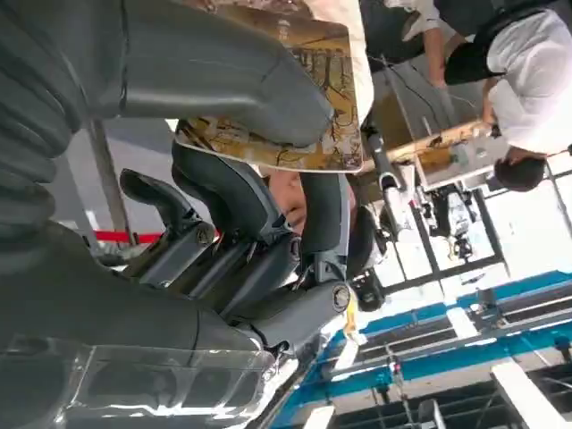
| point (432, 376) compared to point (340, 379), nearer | point (432, 376) |
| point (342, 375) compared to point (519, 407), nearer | point (519, 407) |
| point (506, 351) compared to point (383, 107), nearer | point (383, 107) |
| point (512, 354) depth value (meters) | 3.75 |
